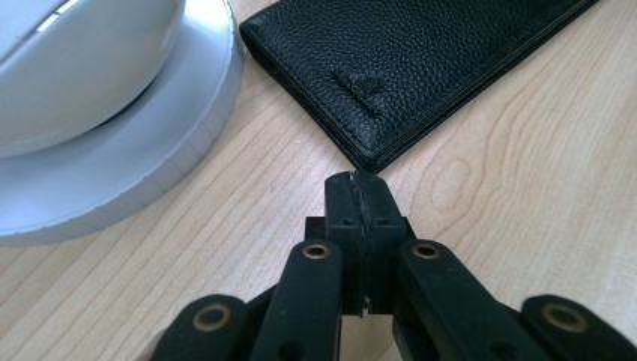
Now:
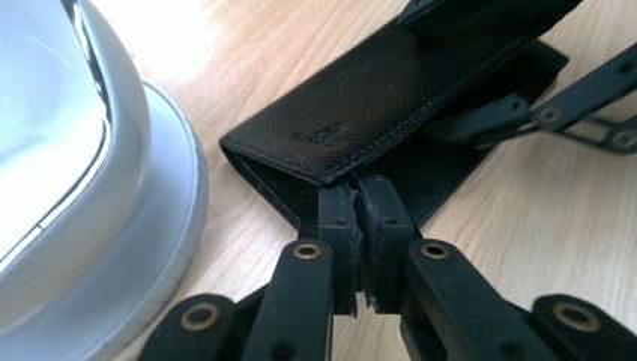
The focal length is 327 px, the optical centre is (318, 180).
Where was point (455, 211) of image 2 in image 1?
[504, 85]
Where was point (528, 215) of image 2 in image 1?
[589, 90]
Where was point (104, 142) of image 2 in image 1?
out of view
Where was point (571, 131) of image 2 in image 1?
moved
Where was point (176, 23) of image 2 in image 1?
out of view
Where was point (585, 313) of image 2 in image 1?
on the gripper
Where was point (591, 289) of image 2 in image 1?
out of view
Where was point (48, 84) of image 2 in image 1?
out of view
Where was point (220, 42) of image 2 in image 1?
out of view
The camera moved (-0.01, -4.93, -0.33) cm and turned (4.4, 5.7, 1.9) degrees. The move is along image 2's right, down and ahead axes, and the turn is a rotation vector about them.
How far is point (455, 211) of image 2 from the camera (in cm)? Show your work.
Match in image 1: (504, 85)
Lens distortion: small
Without the rotation = (504, 85) rotated by (-4.4, -5.7, -1.9) degrees = (458, 110)
Parallax in y = 110 - 211 = -101 px
Pixels from centre = 110 - 180 = -70 px
Depth = (focal length · move down - pixels from centre · move ahead) / parallax = (327 · (-4.93) - (-70) · (-0.33)) / (-101) = (-1612.11 - 23.1) / (-101) = -1635.21 / (-101) = 16.2 cm
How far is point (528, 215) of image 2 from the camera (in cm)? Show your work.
Match in image 1: (589, 90)
Lens distortion: small
Without the rotation = (589, 90) rotated by (-4.4, -5.7, -1.9) degrees = (532, 114)
Parallax in y = 114 - 215 = -101 px
Pixels from centre = 114 - 180 = -66 px
Depth = (focal length · move down - pixels from centre · move ahead) / parallax = (327 · (-4.93) - (-66) · (-0.33)) / (-101) = (-1612.11 - 21.78) / (-101) = -1633.89 / (-101) = 16.2 cm
